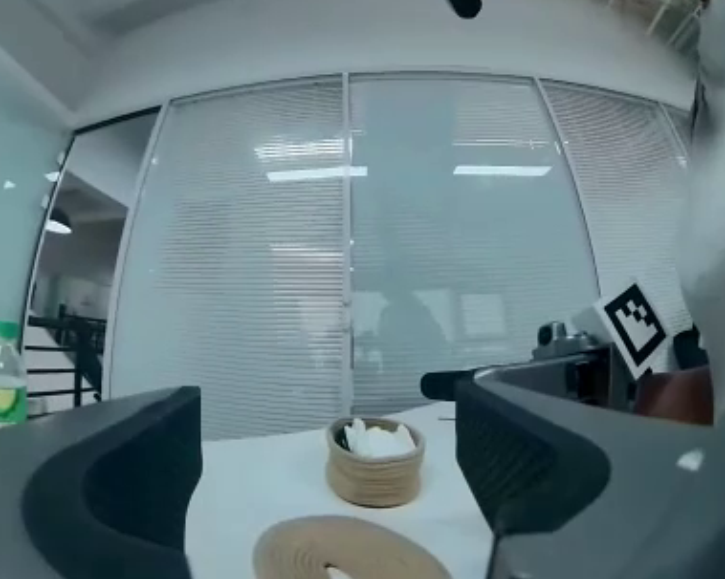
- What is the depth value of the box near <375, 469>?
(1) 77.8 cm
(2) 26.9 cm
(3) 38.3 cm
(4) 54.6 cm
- (3) 38.3 cm
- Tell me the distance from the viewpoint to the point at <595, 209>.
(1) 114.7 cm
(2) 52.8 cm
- (1) 114.7 cm
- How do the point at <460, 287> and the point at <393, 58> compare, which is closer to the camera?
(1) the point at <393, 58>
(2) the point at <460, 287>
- (2) the point at <460, 287>
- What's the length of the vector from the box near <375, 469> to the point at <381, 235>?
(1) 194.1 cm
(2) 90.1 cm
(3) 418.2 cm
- (2) 90.1 cm
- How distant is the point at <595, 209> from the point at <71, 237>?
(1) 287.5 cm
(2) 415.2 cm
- (1) 287.5 cm
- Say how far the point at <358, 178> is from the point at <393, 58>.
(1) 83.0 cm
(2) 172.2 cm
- (1) 83.0 cm
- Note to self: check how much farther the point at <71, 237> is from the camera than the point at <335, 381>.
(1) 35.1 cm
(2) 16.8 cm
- (2) 16.8 cm
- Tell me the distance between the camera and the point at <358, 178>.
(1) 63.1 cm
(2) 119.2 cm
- (2) 119.2 cm
